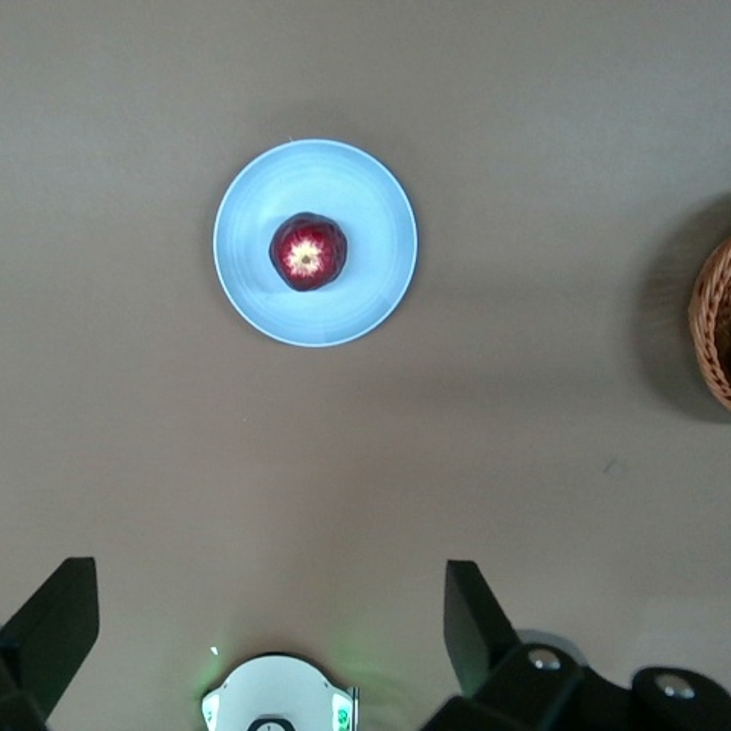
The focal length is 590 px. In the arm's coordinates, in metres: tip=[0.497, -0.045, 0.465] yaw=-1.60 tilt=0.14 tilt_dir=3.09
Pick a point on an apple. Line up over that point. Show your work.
Apple: pixel (308, 250)
Spot straight below the gripper: (298, 332)
Offset right in the image ≈ 0.012 m
Offset up in the image ≈ 0.084 m
Image right, in the arm's axes = (cos(yaw), sin(yaw)) = (cos(-1.60), sin(-1.60)) = (-0.029, -1.000)
Image up, in the arm's axes = (-sin(yaw), cos(yaw)) = (1.000, -0.029)
Move = offset right × image right + offset up × image up = 0.012 × (-0.029, -1.000) + 0.084 × (1.000, -0.029) = (0.084, -0.014) m
Goal = tip + move = (0.497, -0.045) + (0.084, -0.014) = (0.581, -0.059) m
Distance to move = √(0.084² + (-0.014)²) = 0.085 m
Lined up already (within 0.02 m)? 0.085 ≥ 0.02, so no
